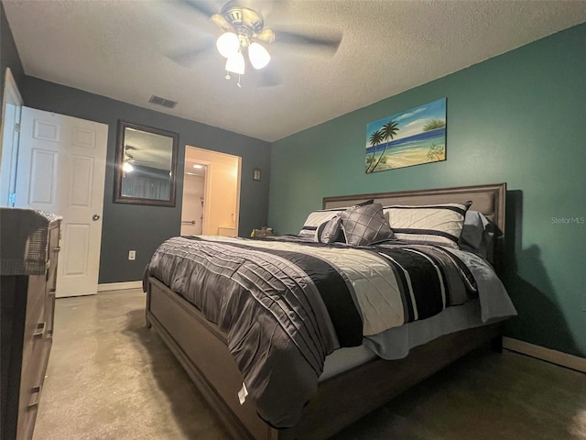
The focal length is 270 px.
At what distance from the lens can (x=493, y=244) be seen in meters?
2.09

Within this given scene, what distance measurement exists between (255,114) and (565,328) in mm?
3750

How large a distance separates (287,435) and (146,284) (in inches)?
73.7

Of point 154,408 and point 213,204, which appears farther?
point 213,204

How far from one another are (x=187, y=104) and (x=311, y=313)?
3477 millimetres

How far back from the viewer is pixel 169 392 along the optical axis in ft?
4.55

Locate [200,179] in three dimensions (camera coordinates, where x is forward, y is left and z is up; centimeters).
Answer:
(770, 265, 116)

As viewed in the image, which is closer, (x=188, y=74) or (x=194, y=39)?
(x=194, y=39)

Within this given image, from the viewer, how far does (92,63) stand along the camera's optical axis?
2.65m

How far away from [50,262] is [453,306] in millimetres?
2096

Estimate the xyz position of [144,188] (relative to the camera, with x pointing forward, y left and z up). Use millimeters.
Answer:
(3699, 2039, 433)

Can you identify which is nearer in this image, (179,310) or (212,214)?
(179,310)

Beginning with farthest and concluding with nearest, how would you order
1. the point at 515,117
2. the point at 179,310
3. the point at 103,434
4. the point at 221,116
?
1. the point at 221,116
2. the point at 515,117
3. the point at 179,310
4. the point at 103,434

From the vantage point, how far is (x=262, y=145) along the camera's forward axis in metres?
4.86

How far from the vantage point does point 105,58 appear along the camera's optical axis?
2.55 meters

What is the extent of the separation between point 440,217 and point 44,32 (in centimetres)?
355

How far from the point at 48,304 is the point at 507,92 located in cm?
347

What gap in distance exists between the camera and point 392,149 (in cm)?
301

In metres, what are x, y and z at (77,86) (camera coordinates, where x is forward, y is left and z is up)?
(3.15, 2.51, 1.55)

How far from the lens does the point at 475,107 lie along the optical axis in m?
2.41

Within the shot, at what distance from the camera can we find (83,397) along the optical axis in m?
1.33

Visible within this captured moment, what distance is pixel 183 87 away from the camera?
3.04 metres

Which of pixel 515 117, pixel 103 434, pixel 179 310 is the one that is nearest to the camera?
pixel 103 434
